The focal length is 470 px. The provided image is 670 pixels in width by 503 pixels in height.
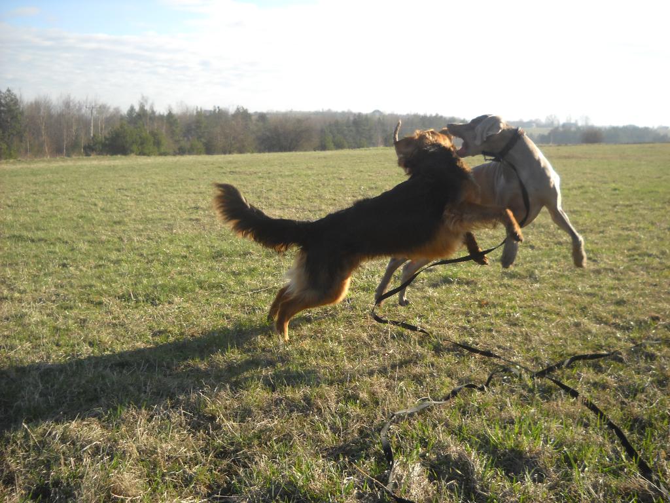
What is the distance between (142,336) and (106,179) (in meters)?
18.2

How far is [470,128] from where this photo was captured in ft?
16.1

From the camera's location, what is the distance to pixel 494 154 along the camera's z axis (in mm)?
4820

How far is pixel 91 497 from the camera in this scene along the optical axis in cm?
246

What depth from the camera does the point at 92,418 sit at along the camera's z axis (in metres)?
3.22

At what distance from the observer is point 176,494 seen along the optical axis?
2592 mm

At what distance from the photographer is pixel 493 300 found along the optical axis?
5613mm

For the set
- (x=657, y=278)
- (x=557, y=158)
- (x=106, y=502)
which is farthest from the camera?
(x=557, y=158)

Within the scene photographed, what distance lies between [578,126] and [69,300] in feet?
272

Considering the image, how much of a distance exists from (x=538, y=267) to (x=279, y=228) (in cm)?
463

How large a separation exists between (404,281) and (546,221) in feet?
24.5

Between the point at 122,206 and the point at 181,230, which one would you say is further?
the point at 122,206

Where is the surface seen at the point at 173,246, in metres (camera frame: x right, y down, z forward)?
(-2.91, -0.09, 8.42)

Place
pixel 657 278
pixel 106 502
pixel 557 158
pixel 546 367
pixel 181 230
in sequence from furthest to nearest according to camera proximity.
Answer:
pixel 557 158
pixel 181 230
pixel 657 278
pixel 546 367
pixel 106 502

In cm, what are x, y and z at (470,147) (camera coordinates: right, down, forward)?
(139, -108, 482)

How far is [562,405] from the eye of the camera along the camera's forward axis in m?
3.33

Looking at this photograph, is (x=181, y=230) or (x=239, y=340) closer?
(x=239, y=340)

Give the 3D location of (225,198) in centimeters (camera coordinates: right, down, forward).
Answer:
(-101, -48, 429)

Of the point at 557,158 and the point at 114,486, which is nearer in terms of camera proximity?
the point at 114,486

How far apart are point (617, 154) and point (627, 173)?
16.2 m

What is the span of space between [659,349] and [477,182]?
2292 mm

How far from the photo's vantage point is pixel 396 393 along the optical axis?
11.5ft

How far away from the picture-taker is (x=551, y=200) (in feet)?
15.0
